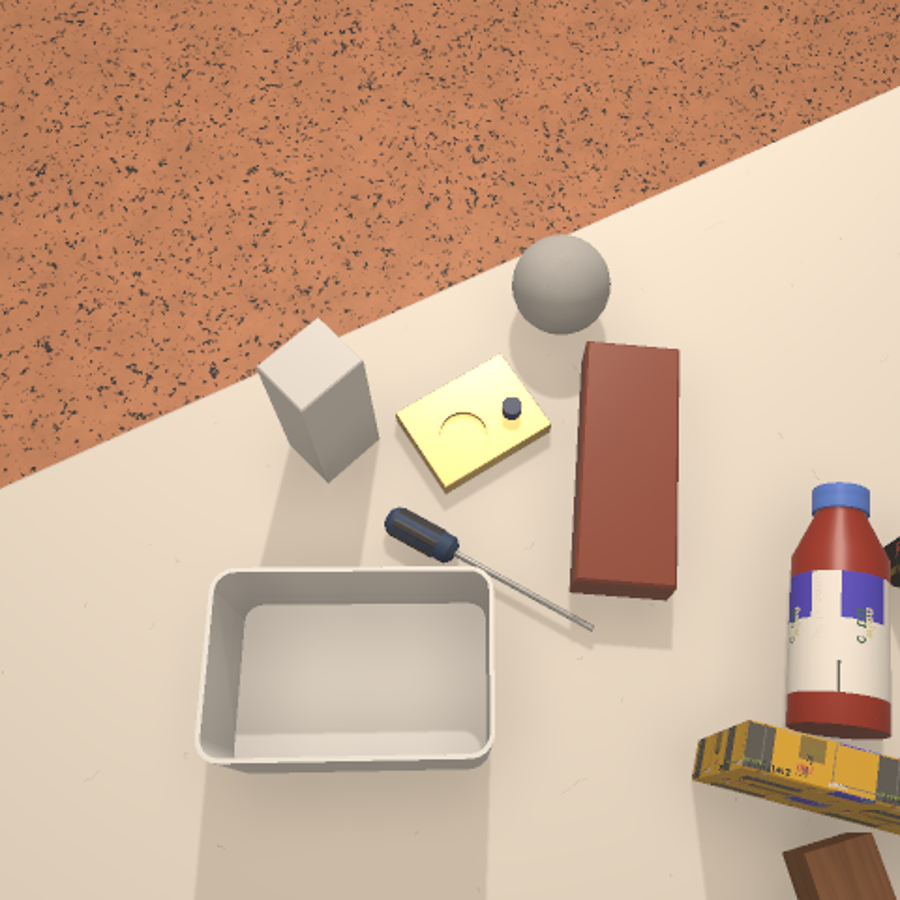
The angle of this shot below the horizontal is 68°.
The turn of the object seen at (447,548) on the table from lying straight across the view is 30°.
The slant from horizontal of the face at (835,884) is 0°.
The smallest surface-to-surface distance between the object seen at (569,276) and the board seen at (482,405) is 2.4 centimetres.
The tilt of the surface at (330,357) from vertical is 90°.
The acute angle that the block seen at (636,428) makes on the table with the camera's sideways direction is 84°.
